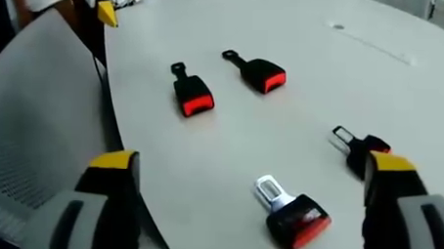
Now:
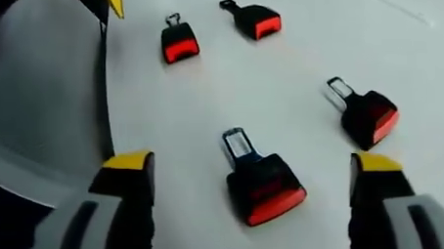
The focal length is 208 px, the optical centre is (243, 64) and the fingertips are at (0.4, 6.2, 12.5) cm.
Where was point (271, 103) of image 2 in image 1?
[288, 153]
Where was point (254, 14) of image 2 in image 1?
[262, 69]
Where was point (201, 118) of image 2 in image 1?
[230, 171]
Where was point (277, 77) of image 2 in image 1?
[288, 129]
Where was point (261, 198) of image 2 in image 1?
[299, 228]
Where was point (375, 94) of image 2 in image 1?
[372, 137]
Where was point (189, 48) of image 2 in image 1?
[205, 103]
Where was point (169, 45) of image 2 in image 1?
[186, 100]
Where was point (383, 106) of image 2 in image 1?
[380, 147]
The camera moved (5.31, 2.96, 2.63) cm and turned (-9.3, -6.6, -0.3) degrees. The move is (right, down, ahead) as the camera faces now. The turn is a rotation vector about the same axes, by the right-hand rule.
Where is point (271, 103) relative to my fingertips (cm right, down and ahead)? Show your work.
Same point in image 1: (288, 153)
Lens distortion: too large to triangulate
Depth ≈ 21.5 cm
Right of the camera ≈ 3.0 cm
Down from the camera ≈ 4.2 cm
From the fingertips = (right, down, depth) - fingertips = (3.0, 4.2, 21.5) - (0.4, 6.2, 12.5) = (2.6, -2.0, 9.0) cm
Between the fingers? no
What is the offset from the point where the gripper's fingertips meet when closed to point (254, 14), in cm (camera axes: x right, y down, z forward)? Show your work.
Same point in image 1: (262, 69)
Lens distortion: small
Without the rotation = (262, 69) rotated by (9.3, 6.6, 0.3) degrees = (287, 35)
Shift in x = 287 - 254 = 33 px
Pixels from centre = 287 - 243 = 44 px
Depth = (focal length × move right - pixels from centre × move ahead) / shift = (208 × 5.31 - 44 × 2.63) / 33 = (1104.48 - 115.72) / 33 = 988.76 / 33 = 30.0 cm
Right of the camera ≈ 1.7 cm
Down from the camera ≈ -7.4 cm
From the fingertips = (right, down, depth) - fingertips = (1.7, -7.4, 30.0) - (0.4, 6.2, 12.5) = (1.3, -13.6, 17.5) cm
Between the fingers? no
